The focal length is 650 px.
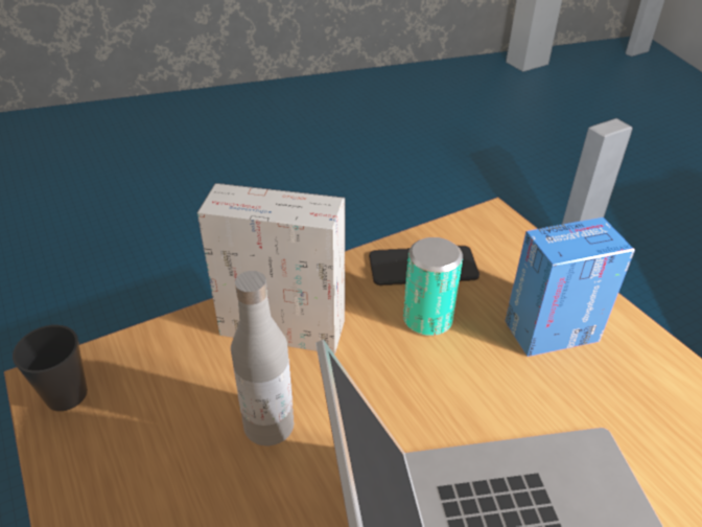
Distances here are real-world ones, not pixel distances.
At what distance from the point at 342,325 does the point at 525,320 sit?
0.237m

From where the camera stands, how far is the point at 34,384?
0.735 m

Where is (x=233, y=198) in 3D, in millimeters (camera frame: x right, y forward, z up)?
(-139, 762, 77)

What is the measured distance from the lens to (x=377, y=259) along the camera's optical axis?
3.237 feet

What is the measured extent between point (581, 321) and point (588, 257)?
0.110 m

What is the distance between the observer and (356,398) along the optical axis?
61.7 cm

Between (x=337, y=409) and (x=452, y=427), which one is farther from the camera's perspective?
(x=452, y=427)

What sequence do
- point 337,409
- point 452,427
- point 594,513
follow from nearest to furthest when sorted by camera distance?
point 337,409, point 594,513, point 452,427

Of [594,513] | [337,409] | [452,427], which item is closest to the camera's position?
[337,409]

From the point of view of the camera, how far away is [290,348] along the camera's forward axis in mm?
862

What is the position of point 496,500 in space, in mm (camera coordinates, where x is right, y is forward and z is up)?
(151, 693, -246)

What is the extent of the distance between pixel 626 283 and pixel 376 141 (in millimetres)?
1225

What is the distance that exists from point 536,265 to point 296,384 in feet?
1.067

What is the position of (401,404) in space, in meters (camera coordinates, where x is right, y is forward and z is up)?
(0.061, 0.798, -0.170)

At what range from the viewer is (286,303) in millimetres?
811

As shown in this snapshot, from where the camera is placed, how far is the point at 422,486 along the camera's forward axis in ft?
2.306

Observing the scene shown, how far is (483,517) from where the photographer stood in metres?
0.679

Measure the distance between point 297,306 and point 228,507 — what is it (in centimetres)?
24.7

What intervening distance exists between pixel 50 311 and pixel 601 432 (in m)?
1.877

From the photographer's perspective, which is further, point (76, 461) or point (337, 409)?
point (76, 461)

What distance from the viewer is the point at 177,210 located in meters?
2.551

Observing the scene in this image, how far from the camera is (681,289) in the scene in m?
2.234
